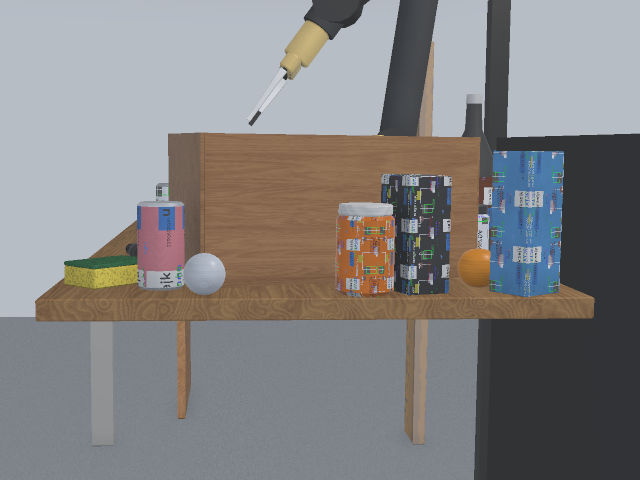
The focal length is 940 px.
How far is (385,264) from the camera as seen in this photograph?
4.198 feet

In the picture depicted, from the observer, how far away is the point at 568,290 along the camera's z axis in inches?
53.60

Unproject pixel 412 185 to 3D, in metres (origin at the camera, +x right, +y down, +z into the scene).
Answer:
(0.126, -0.074, 1.284)

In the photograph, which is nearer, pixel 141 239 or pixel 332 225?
pixel 141 239

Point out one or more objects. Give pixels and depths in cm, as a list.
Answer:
- box (420,231): 129.5 cm
- jar (365,249): 126.8 cm

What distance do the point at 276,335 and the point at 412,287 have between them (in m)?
4.176

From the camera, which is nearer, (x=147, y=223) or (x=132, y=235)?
(x=147, y=223)

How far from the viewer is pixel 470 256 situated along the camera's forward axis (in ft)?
4.465

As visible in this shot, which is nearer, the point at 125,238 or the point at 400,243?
the point at 400,243

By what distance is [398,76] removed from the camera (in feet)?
6.096

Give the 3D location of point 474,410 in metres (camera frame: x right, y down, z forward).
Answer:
(0.642, 0.709, 3.925)

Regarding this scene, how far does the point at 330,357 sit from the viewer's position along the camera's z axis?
4.880 m

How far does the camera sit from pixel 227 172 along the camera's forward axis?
133.4 cm

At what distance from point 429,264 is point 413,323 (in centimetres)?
216.8

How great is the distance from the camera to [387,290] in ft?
4.222

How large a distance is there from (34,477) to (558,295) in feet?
7.476

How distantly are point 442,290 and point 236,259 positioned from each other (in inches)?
11.63

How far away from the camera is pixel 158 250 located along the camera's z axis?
1.306m
